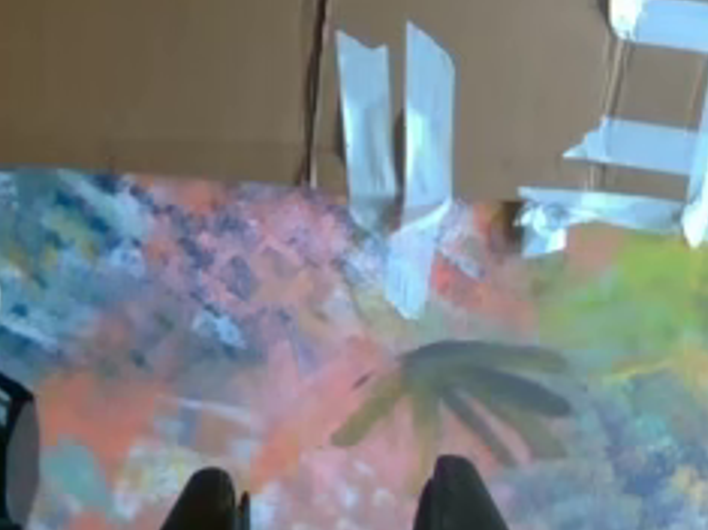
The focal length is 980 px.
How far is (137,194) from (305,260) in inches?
7.92

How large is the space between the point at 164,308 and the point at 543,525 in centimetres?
58.7

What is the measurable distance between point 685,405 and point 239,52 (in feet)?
2.31

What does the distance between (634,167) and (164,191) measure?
50.7 cm

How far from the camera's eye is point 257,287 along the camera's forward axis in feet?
3.67

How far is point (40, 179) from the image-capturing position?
103.1 cm

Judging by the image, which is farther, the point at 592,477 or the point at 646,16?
the point at 592,477

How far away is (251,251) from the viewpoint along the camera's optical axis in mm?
1092

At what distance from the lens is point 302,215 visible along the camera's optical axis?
107.3 cm

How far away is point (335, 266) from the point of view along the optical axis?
3.643ft

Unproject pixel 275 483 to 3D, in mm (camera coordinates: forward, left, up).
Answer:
(1269, 101, -274)

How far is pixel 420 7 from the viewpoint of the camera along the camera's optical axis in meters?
0.96

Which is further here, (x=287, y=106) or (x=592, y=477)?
(x=592, y=477)

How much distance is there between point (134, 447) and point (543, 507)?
20.97 inches

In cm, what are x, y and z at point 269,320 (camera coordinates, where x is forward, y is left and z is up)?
(114.0, 9.9, -6.3)

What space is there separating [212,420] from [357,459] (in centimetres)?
19.0

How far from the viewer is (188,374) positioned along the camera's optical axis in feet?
3.85

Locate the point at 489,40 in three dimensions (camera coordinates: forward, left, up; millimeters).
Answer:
(980, -136, 227)

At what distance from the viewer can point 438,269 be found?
44.18 inches

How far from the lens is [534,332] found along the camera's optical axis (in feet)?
3.86
